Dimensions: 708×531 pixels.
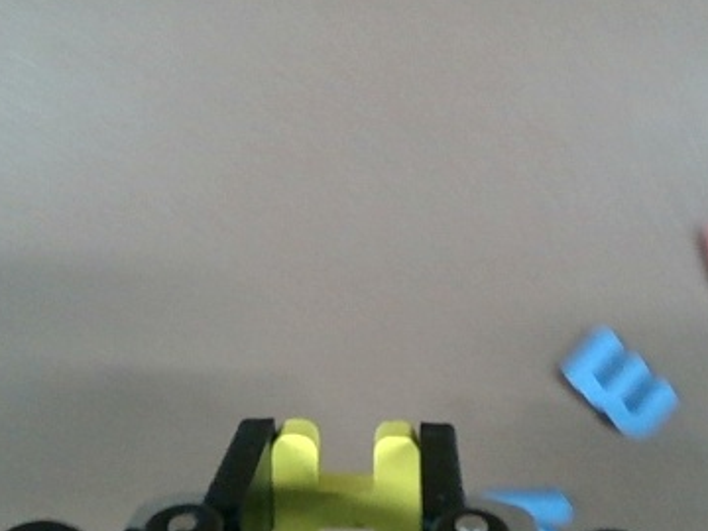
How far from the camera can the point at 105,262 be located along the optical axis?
0.289 metres

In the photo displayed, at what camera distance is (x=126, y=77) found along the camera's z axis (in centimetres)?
28.4

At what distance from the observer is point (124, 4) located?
0.924 ft

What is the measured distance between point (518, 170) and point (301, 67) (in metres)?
0.089

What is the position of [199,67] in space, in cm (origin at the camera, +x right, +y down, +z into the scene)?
(-5.7, -7.4, 28.2)

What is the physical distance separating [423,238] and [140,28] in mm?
132

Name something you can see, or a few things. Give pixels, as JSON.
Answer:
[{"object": "blue letter", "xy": [533, 514]}]

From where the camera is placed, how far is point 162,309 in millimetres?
290

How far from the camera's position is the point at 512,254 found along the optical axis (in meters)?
0.281

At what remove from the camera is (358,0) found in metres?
0.277

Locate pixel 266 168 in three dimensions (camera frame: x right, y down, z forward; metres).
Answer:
(-0.032, -0.036, 0.283)

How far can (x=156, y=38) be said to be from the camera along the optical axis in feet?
0.925

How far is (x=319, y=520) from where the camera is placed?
0.151 meters

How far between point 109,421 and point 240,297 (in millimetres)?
68

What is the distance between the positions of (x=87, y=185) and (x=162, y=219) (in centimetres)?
3.1
